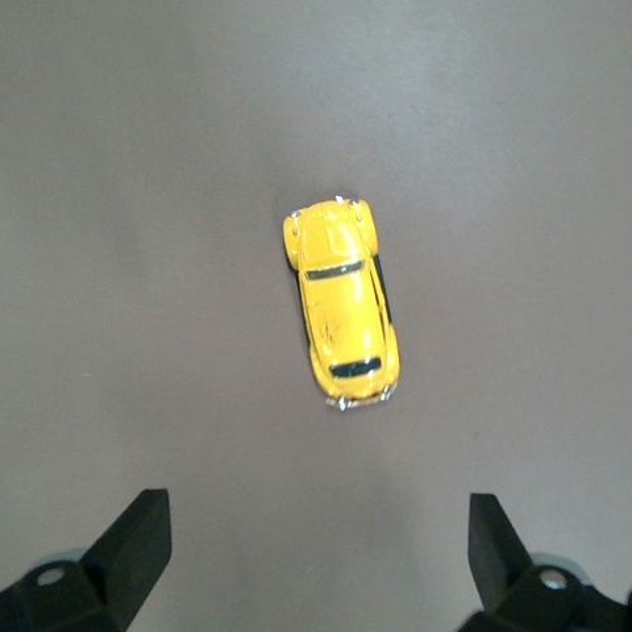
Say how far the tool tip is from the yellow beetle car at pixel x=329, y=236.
12.9cm
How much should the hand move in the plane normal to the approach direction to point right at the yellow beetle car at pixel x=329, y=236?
left: 0.2cm / up: 8.9cm
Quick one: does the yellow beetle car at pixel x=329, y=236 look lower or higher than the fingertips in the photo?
higher
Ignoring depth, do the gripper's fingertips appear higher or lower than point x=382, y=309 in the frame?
lower
